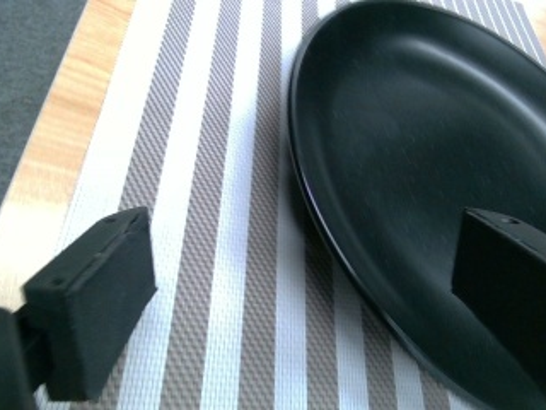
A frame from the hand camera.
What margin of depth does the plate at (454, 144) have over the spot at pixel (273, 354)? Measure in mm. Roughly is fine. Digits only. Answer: 73
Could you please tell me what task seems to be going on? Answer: The gripper seems to be reaching toward the rim of a black plate, perhaps to pick it up.
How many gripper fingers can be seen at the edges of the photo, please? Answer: Two fingers
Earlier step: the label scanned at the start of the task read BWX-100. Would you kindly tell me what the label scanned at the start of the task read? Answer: BWX-100
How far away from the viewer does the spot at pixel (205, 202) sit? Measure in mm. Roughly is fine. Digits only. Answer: 136
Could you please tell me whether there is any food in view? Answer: No, there is no food in view.
